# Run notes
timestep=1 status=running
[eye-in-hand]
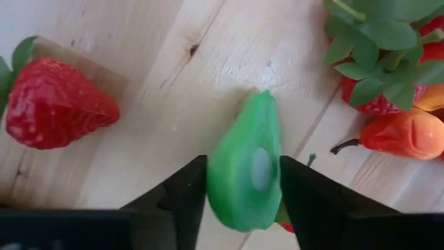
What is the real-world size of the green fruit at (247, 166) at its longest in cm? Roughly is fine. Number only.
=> 6
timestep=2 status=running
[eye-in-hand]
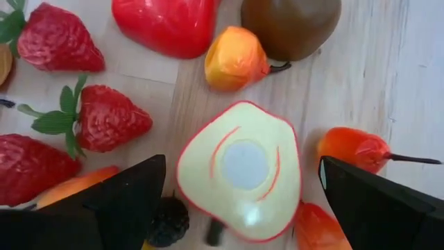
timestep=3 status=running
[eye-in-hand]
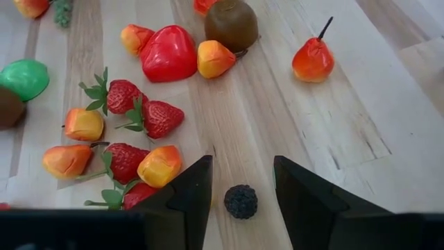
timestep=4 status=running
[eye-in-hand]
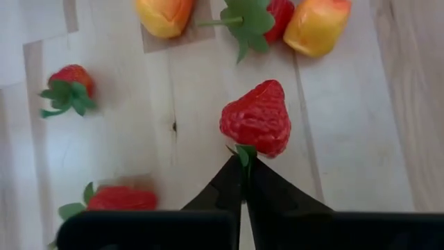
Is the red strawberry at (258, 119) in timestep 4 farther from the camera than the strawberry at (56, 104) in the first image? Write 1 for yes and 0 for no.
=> 1
